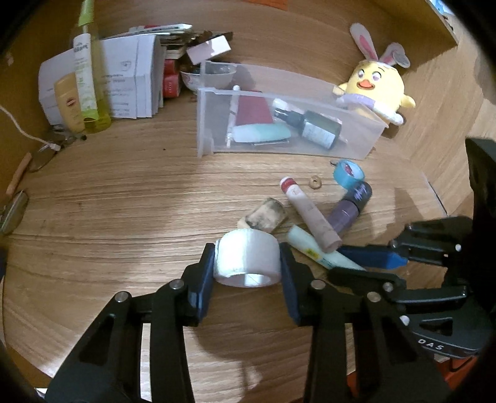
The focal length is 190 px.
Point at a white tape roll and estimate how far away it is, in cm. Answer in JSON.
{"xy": [248, 263], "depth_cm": 9.3}
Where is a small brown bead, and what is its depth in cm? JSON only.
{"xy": [316, 182], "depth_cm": 20.2}
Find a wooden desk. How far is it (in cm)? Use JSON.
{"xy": [123, 217], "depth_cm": 13.8}
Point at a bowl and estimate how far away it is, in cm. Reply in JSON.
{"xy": [214, 79], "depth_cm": 26.4}
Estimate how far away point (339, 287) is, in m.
0.127
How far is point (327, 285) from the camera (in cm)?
7.5
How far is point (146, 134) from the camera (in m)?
0.216
